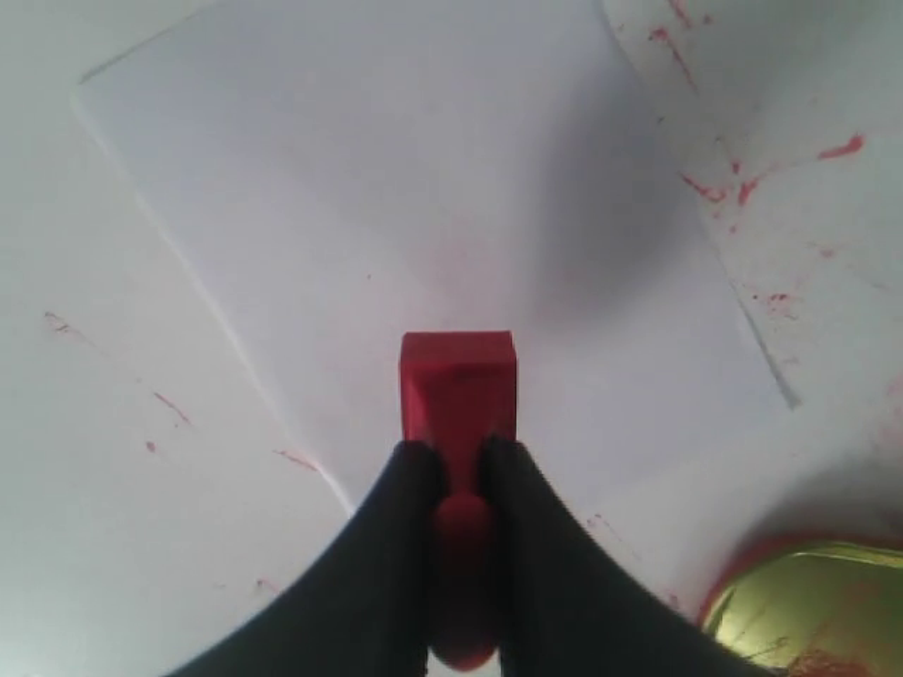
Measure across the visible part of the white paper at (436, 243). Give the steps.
Physical size: about 10.7 cm
Opposite edges: (245, 357), (654, 115)
Size in pixels = sqrt((654 - 245)^2 + (357 - 115)^2) = 475 px
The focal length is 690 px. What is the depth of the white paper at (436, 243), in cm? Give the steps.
Distance = focal length * physical size / size in pixels = 690 * 10.7 / 475 = 15.5 cm
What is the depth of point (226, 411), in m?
0.169
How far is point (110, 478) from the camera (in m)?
0.175
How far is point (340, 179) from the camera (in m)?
0.152
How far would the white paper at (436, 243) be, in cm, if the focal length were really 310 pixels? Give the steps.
Distance = focal length * physical size / size in pixels = 310 * 10.7 / 475 = 7.0 cm
